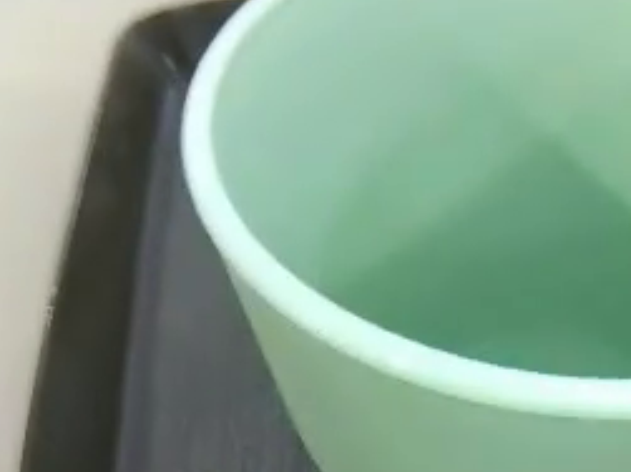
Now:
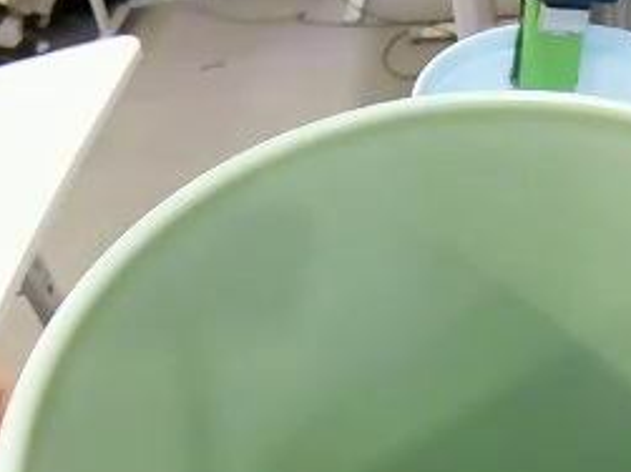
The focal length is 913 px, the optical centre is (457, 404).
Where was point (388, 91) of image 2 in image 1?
out of view
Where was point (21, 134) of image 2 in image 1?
out of view
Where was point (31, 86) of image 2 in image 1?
out of view
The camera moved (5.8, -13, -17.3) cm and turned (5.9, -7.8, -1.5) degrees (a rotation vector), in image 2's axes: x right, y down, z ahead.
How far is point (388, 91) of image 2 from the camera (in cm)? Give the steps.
In image 1: out of view, so can't triangulate
Depth ~ 257.1 cm
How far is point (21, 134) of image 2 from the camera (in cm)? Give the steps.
In image 1: out of view, so can't triangulate
Depth ~ 92.6 cm
